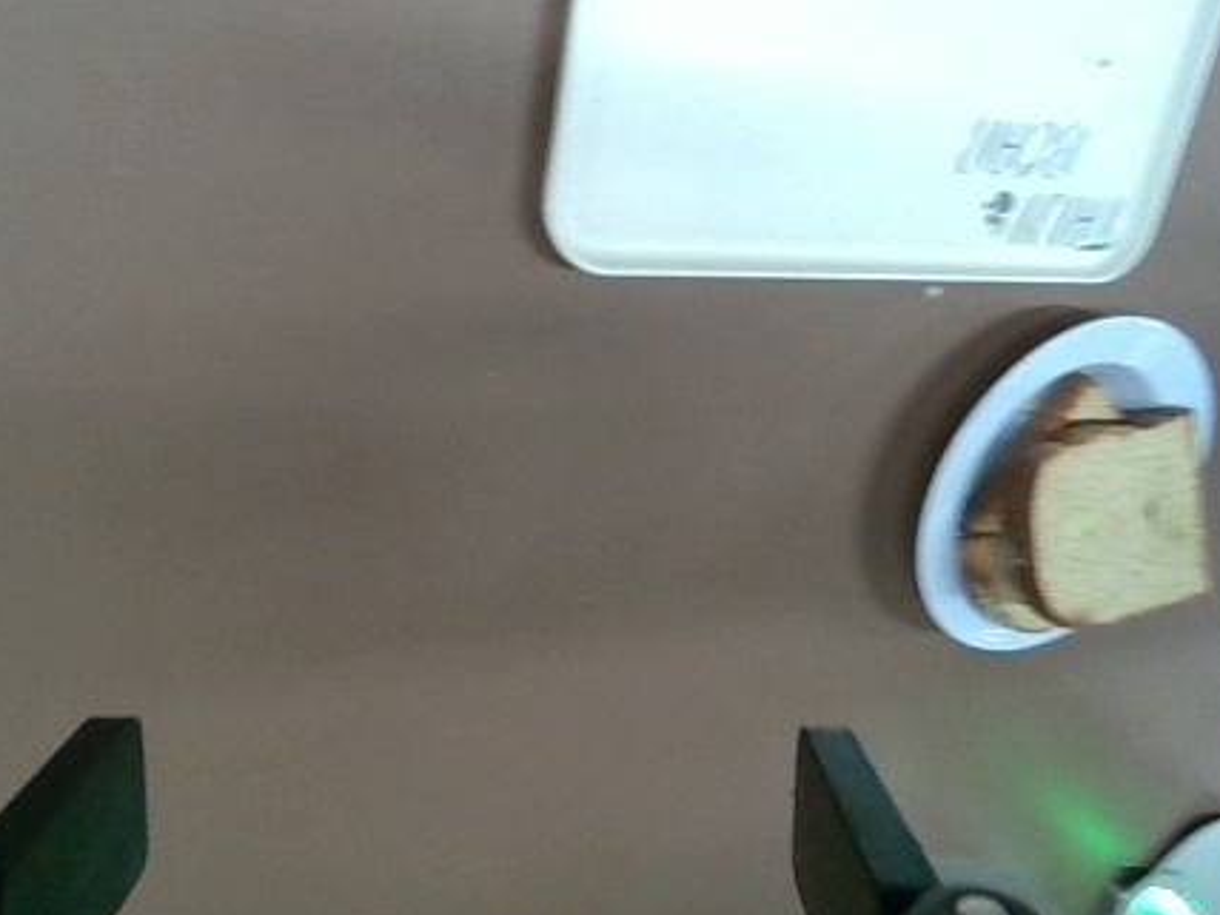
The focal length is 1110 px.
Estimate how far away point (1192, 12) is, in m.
0.59
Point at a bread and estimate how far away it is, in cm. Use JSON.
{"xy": [1087, 517], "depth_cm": 60.8}
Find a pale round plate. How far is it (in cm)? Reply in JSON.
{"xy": [1144, 360], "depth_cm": 63.6}
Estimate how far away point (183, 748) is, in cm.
51.4
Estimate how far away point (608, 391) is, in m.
0.54
